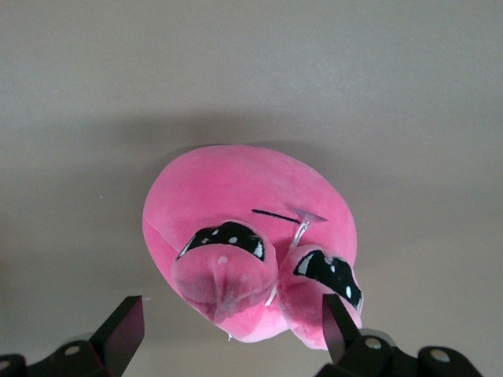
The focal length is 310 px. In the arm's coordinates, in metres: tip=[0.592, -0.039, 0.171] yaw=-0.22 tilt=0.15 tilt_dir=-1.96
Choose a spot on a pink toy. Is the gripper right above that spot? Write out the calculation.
Pink toy: at (222, 223)
Going straight down, the gripper lands at: (234, 292)
Gap right in the image ≈ -0.011 m
Gap up in the image ≈ 0.023 m
Image right, in the arm's axes = (cos(yaw), sin(yaw)) = (cos(-0.22), sin(-0.22)) = (0.976, -0.218)
Image up, in the arm's axes = (-sin(yaw), cos(yaw)) = (0.218, 0.976)
Move = gap right × image right + gap up × image up = -0.011 × (0.976, -0.218) + 0.023 × (0.218, 0.976) = (-0.006, 0.025) m
Goal = tip + move = (0.592, -0.039) + (-0.006, 0.025) = (0.586, -0.014) m
Distance to move = √((-0.006)² + 0.025²) = 0.026 m
Lined up (within 0.02 m)? 0.026 ≥ 0.02, so no
